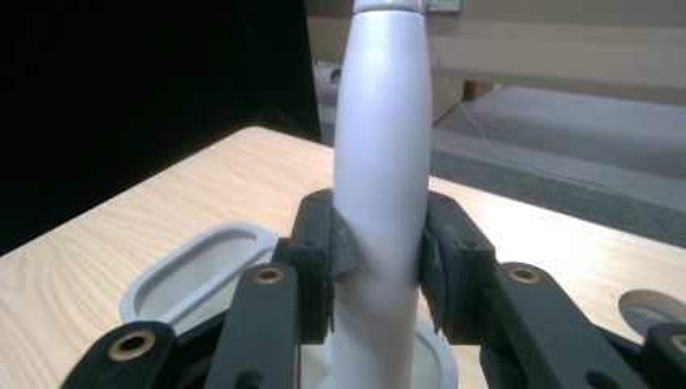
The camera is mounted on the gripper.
From the camera's point of view, is the white toothbrush handle located at [381, 162] more than 0.051 m away?
[A] No
[B] Yes
Answer: [B] Yes
From the camera's point of view, is the grey holder located at [194, 271] more than 0.08 m away?
[A] No
[B] Yes
Answer: [B] Yes
From the camera's point of view, is the spot at pixel [505, 127] more than 3.4 m away?
[A] Yes
[B] No
Answer: [B] No
